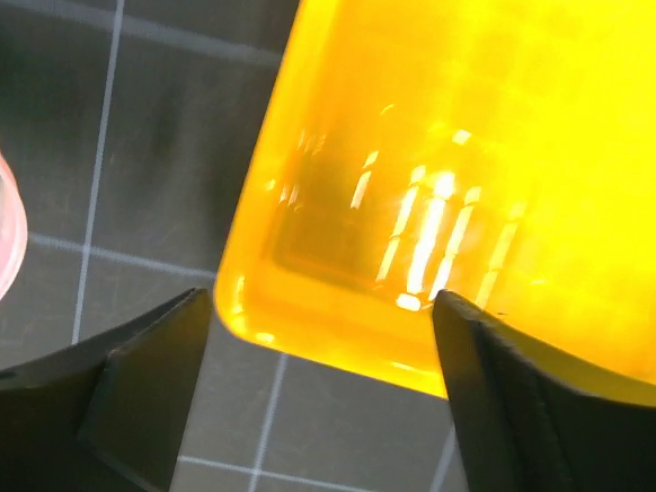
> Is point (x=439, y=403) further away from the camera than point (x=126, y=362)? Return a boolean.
True
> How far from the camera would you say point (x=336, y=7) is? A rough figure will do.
14 centimeters
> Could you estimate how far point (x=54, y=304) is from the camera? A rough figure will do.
22 centimeters
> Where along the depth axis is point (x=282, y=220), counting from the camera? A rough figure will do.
21 centimeters
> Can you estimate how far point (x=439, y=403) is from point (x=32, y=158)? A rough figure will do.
24 centimeters
